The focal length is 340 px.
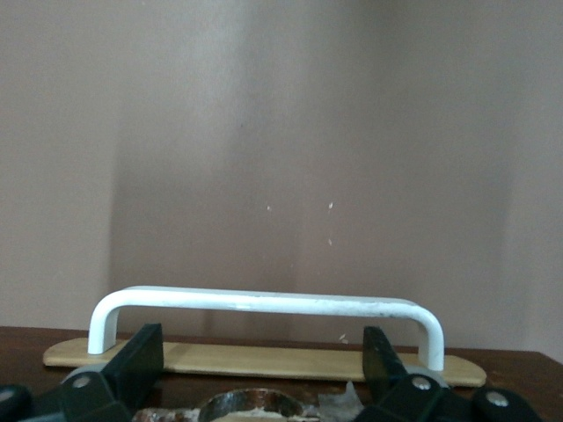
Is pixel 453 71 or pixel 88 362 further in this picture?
pixel 453 71

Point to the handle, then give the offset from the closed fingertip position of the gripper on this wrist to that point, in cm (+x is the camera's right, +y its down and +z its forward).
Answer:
(263, 302), offset (0.1, -2.1, -0.5)

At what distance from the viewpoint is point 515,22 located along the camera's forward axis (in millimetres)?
296

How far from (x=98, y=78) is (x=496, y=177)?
0.363m

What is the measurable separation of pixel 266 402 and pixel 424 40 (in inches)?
12.14

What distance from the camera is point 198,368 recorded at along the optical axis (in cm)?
14.9

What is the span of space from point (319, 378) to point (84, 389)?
93 millimetres

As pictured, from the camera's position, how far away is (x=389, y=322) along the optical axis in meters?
0.307

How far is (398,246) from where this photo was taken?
305 mm

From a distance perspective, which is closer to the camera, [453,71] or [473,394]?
[473,394]

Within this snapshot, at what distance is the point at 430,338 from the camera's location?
160 millimetres

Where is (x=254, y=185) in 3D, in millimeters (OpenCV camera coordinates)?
(-26, -26, 302)

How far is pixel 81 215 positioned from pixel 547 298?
42.8cm

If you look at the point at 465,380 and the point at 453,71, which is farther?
the point at 453,71

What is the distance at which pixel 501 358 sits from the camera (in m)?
0.202

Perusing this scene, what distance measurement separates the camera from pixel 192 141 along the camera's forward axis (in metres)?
0.300

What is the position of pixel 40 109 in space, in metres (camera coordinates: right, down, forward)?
(-0.215, -0.093, 0.299)

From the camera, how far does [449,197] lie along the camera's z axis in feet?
0.994
